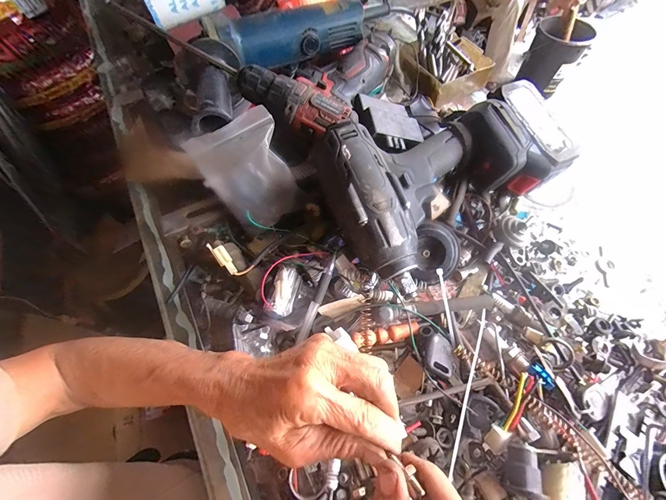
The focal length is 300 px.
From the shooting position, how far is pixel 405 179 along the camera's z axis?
0.298 meters

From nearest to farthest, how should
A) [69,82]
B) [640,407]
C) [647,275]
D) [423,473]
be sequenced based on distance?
[423,473] → [640,407] → [647,275] → [69,82]

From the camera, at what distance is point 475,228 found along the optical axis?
0.346m

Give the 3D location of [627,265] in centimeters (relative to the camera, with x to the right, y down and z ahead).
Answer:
(32.6, 1.7, 33.3)

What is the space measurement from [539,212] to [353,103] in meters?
0.267

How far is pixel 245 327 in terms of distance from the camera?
296 mm

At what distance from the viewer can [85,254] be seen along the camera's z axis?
1.010 meters

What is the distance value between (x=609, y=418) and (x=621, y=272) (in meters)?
0.161

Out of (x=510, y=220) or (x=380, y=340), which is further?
(x=510, y=220)

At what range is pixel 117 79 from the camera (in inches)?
23.91

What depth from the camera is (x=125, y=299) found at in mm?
1024

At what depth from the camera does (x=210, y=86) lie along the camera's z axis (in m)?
0.333

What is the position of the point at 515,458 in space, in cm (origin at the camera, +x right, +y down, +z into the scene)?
(13.8, 15.7, 22.7)

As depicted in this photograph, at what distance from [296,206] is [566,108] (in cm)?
243.1

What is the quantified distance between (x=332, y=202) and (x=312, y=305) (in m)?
0.106

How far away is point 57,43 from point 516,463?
1.582 metres

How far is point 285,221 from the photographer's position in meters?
0.328

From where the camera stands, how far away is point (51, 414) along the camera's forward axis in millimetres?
278

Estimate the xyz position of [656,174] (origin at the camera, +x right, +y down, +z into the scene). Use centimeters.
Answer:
(191.0, -44.4, 177.6)

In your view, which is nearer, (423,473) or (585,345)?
(423,473)

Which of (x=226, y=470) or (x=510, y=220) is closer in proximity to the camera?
(x=226, y=470)

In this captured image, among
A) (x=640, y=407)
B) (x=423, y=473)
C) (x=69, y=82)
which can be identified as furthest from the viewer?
(x=69, y=82)

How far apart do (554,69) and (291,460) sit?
98.13 inches
